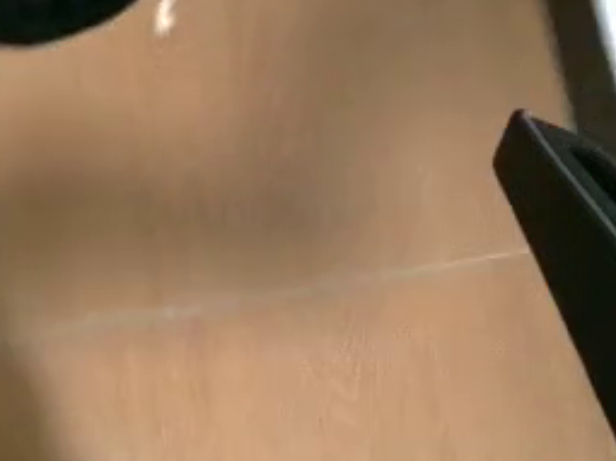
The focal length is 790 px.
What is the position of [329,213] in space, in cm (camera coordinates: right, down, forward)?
(2.0, -1.7, 77.1)

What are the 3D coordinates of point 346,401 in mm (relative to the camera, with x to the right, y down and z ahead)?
(34, 157, 754)

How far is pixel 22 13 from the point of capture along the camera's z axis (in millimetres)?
436

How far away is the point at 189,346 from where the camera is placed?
0.73 meters

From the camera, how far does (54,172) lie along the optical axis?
0.72 metres

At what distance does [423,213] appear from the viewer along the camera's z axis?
2.600 ft

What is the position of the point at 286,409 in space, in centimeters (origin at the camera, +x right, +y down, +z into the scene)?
(-2.1, 16.3, 74.1)

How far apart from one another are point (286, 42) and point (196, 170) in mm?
158

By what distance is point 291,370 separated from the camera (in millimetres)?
746

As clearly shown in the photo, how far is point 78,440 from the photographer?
0.70m

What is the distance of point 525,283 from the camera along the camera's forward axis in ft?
2.64

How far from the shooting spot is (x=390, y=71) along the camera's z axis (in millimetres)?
802

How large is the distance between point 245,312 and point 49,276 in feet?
0.61

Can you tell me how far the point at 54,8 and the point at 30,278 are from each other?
0.33 meters

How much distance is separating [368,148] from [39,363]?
0.37 meters

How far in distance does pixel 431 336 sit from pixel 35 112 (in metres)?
0.43

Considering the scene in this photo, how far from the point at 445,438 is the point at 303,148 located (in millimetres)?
297

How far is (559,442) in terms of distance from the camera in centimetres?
79.3
